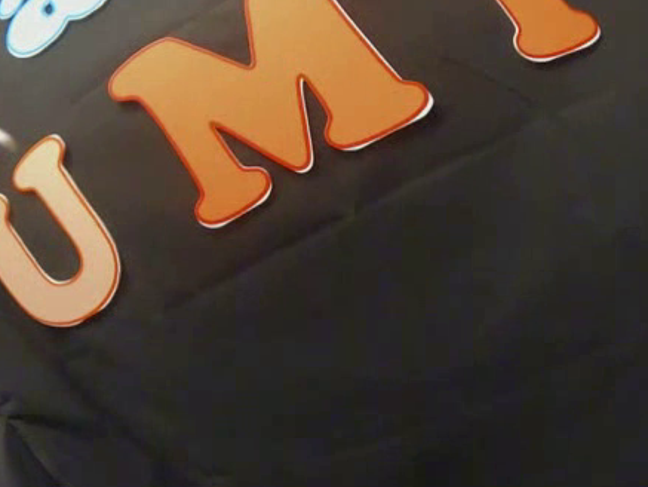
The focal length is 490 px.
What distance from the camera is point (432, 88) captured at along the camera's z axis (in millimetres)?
611

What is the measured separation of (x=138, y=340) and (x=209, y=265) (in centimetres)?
20.0

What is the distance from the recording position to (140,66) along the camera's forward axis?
2.087 ft

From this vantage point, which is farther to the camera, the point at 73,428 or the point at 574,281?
the point at 73,428

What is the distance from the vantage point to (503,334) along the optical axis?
0.675 metres

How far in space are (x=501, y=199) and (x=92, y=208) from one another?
59.9cm

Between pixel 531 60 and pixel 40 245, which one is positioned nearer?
pixel 531 60

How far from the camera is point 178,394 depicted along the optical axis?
73.4 centimetres

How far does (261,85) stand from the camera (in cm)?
63.3

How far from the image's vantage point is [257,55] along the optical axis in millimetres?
628

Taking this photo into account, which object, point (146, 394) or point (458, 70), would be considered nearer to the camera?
point (458, 70)

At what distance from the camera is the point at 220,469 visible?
2.544 ft

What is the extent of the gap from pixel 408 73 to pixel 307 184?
0.747 ft

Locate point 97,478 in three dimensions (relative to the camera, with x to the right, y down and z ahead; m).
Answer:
(-0.462, 0.547, 0.792)

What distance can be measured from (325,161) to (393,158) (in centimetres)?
9.2

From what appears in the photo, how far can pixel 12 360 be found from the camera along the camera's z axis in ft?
2.398

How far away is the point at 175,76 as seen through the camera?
2.092 ft

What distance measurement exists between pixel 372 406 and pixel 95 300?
1.605ft

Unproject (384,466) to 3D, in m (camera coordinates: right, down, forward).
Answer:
(0.122, 0.436, 0.751)

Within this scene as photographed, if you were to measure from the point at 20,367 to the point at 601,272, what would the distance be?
102.2 cm

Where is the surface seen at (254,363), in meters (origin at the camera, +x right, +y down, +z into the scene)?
(-0.106, 0.209, 0.711)
